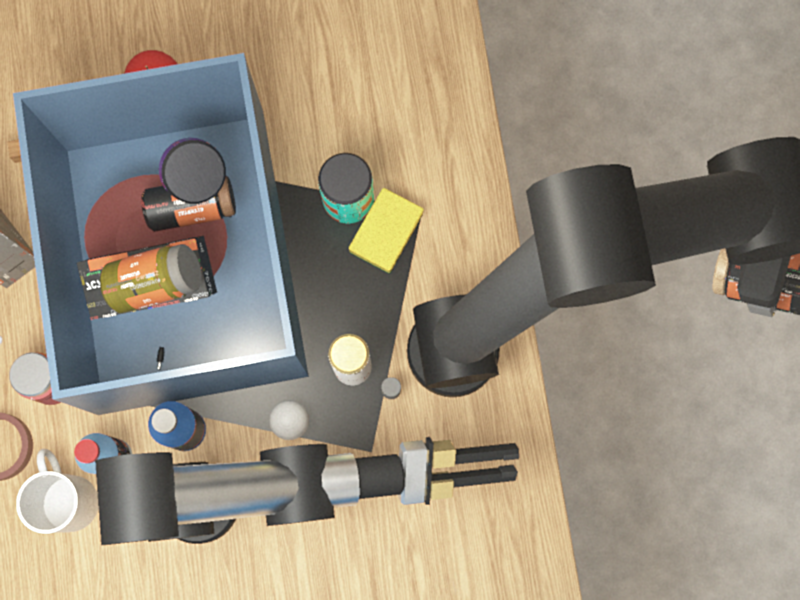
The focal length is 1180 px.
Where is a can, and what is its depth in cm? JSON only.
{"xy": [192, 170], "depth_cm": 154.7}
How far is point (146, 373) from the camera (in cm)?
166.4
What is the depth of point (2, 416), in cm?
163.3
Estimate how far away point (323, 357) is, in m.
1.671
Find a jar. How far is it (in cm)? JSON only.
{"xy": [182, 213], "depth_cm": 159.9}
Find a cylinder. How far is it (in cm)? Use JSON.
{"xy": [391, 388], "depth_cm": 162.1}
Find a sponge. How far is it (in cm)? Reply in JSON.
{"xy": [386, 230], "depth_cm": 167.8}
